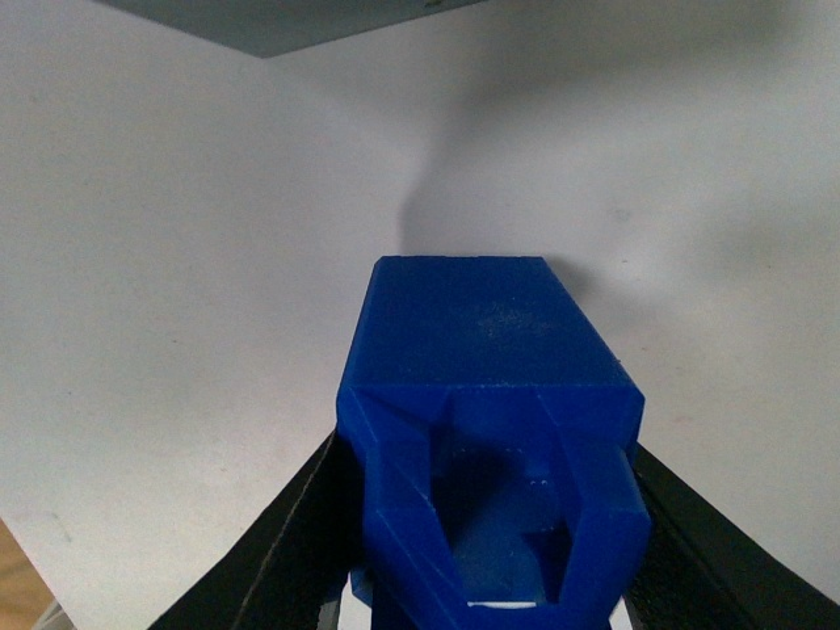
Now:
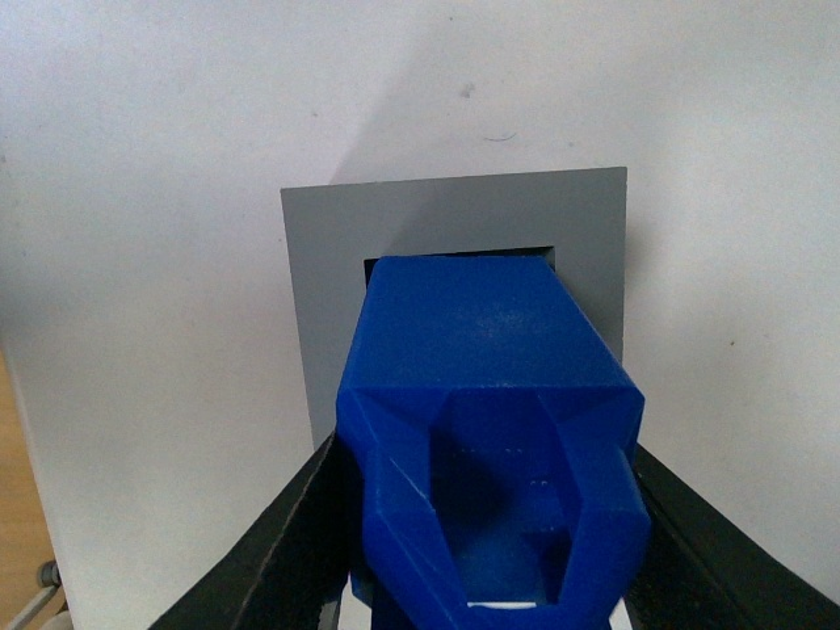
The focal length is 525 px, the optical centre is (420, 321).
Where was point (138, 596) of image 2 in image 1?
[33, 435]
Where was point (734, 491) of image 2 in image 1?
out of view
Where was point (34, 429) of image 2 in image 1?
out of view
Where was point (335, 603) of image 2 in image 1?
on the gripper
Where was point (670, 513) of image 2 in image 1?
on the gripper
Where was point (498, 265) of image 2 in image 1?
moved
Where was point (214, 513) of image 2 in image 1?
[96, 298]
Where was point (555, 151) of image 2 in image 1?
out of view
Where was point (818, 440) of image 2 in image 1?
out of view
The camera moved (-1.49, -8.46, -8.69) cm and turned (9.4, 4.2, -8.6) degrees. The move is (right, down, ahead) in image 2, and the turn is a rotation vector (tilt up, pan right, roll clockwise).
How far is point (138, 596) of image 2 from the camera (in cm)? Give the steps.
Match in image 1: (33, 435)
Lens distortion: small
Corrected for the turn = (33, 435) rotated by (-9.4, -4.2, 8.6) degrees = (-70, 469)
Disparity in x = -70 − 138 = -208 px
Pixels from centre = -70 − 420 = -490 px
Depth = (focal length × move right − pixels from centre × move ahead) ÷ disparity = (525 × (-1.49) − (-490) × (-8.69)) ÷ (-208) = (-782.25 − 4258.1) ÷ (-208) = -5040.35 ÷ (-208) = 24.2 cm
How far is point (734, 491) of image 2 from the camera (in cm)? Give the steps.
Match in image 1: out of view, so can't triangulate
Depth ≈ 24.9 cm
